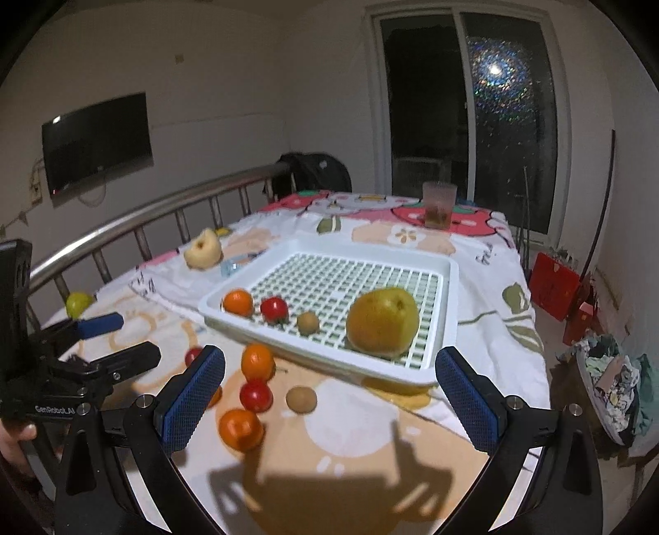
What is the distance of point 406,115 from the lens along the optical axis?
1760 mm

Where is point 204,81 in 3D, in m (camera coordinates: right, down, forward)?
(-0.958, -1.506, 1.362)

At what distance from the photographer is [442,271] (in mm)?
371

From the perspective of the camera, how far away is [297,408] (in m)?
0.20

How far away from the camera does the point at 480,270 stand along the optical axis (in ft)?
1.28

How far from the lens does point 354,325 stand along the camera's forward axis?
227 mm

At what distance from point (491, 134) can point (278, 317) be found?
204.1cm

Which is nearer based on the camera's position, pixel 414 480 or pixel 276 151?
pixel 414 480

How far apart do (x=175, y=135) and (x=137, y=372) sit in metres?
1.90

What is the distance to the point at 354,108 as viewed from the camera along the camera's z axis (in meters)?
1.83

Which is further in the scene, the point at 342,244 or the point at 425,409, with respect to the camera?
the point at 342,244

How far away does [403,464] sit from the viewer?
15.3cm

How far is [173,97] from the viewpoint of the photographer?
1226mm

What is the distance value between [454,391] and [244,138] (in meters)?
2.31

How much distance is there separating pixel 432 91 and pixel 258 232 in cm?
194.0

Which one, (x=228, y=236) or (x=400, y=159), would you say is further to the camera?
(x=400, y=159)

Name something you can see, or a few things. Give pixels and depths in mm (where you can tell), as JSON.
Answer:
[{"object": "plastic cup", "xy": [439, 204], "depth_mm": 551}, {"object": "yellow-green fruit", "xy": [77, 304]}, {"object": "white slotted tray", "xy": [449, 313], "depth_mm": 255}, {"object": "kiwi", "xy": [301, 398], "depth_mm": 200}, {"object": "large yellow pear", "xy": [382, 321], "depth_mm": 210}]

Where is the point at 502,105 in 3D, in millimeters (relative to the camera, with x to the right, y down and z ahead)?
(1306, -1263, 1224)
